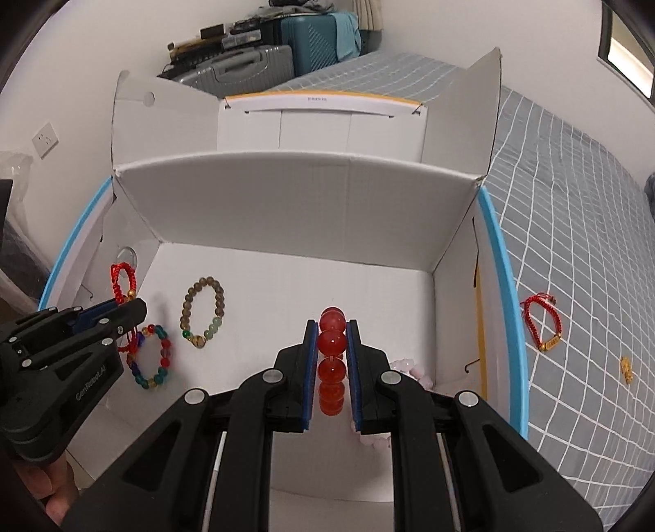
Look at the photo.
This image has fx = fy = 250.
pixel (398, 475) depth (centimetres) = 4
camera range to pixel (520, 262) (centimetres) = 26
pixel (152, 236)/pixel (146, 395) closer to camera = pixel (146, 395)
